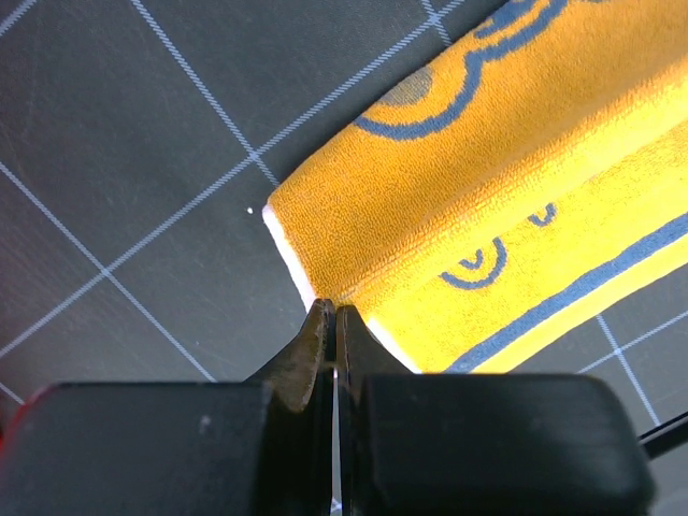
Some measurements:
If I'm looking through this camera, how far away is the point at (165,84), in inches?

7.7

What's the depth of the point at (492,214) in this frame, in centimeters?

15.2

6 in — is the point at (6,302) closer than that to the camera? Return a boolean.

False

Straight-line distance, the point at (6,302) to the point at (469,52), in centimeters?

27.1

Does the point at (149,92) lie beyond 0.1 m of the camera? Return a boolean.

True

